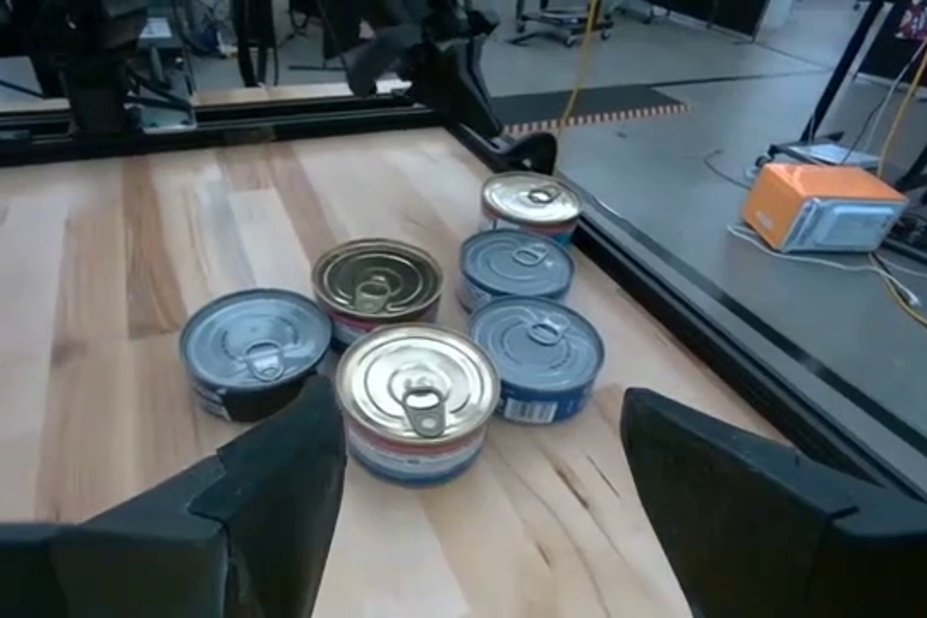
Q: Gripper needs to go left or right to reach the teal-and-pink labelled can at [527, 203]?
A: Right
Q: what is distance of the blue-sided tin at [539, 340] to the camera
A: 345 mm
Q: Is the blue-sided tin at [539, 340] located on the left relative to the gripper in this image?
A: No
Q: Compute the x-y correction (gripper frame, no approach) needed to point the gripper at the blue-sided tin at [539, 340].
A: Right: 52 mm, then down: 83 mm
